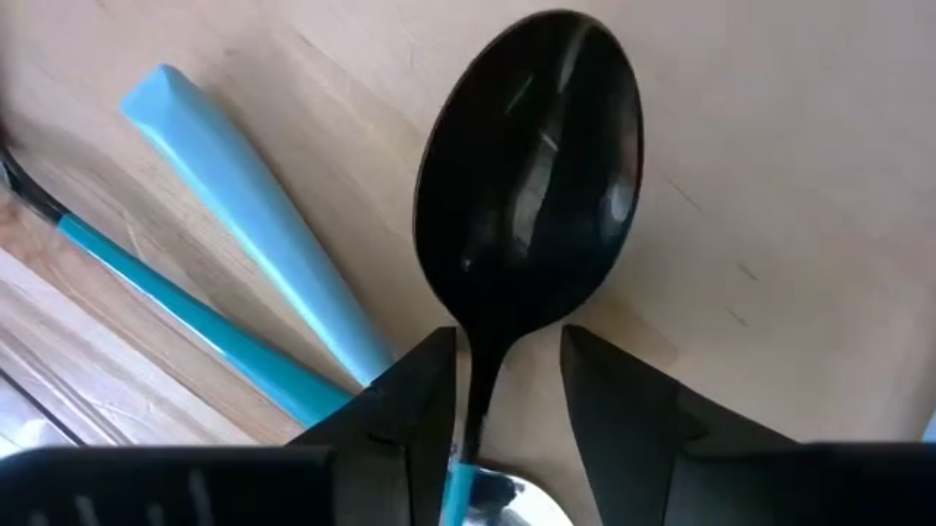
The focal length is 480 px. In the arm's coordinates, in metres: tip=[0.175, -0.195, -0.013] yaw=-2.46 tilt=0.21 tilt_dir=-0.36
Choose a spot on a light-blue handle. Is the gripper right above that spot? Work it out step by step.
Light-blue handle: at (173, 111)
Where the gripper would land: (514, 349)
Error right in the image ≈ -0.070 m
Error up in the image ≈ 0.053 m
Image right, in the arm's axes = (cos(yaw), sin(yaw)) = (cos(-2.46), sin(-2.46)) = (-0.777, -0.630)
Image up, in the arm's axes = (-sin(yaw), cos(yaw)) = (0.630, -0.777)
Move = error right × image right + error up × image up = -0.070 × (-0.777, -0.630) + 0.053 × (0.630, -0.777) = (0.088, 0.003) m
Target = tip + move = (0.175, -0.195) + (0.088, 0.003) = (0.263, -0.192) m
Length of the move = √(0.088² + 0.003²) = 0.088 m
Lined up (within 0.02 m)? 0.088 ≥ 0.02, so no
